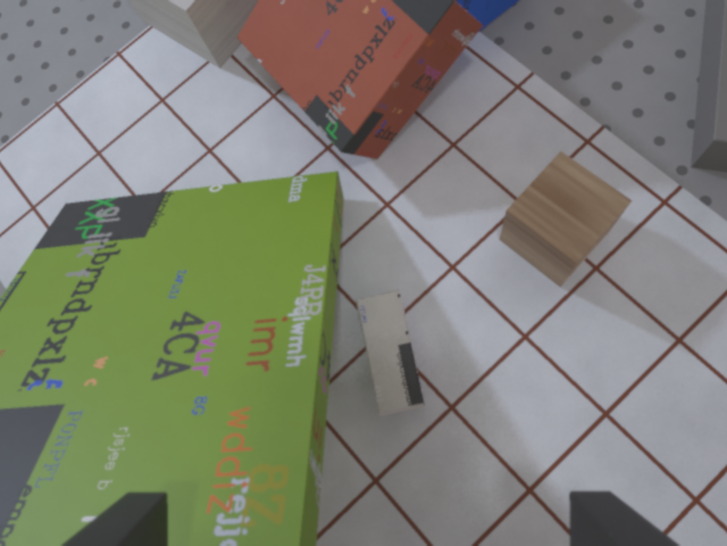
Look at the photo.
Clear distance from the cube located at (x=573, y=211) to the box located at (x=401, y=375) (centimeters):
5 cm
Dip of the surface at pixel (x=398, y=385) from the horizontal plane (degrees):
0 deg
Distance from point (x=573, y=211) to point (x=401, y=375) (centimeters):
10 cm
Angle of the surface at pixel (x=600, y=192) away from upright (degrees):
90 deg
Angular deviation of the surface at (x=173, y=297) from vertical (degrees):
59 deg
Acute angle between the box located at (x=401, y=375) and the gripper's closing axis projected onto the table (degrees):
79 deg
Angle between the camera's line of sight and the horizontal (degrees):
71 deg
